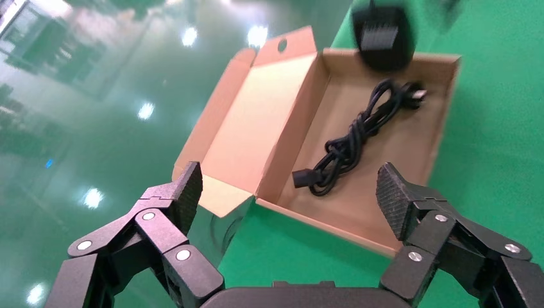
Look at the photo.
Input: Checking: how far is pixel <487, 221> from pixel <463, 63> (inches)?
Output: Roughly 8.6 inches in a straight line.
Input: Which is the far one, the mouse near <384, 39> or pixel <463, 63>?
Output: That would be pixel <463, 63>.
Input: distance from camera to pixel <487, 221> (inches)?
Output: 12.0 inches from the camera.
